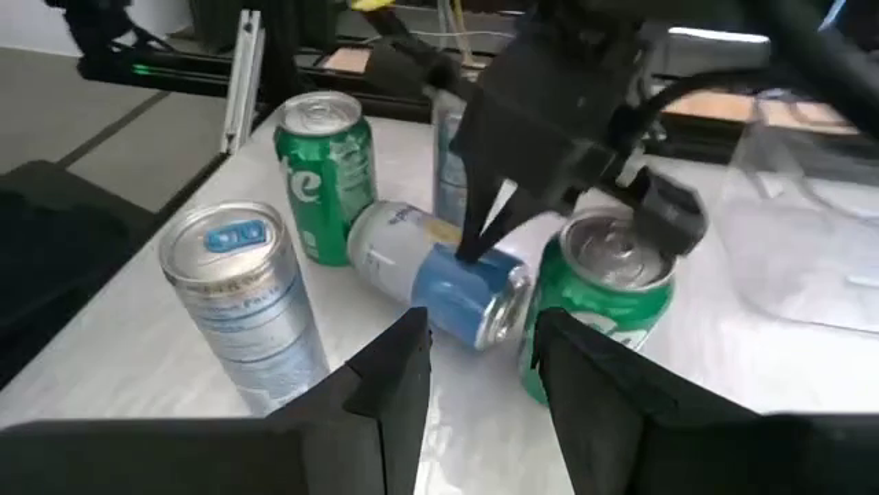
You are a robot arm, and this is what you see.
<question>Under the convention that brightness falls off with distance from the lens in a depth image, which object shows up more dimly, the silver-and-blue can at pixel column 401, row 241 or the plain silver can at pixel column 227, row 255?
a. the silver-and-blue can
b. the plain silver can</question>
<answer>a</answer>
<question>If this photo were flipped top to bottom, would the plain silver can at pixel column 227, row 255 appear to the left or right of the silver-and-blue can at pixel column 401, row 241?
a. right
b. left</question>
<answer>b</answer>
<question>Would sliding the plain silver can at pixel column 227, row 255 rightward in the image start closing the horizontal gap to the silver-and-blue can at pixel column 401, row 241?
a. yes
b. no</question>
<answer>a</answer>
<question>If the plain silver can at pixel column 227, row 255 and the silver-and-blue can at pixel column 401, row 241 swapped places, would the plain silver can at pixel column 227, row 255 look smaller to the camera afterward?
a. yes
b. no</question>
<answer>a</answer>
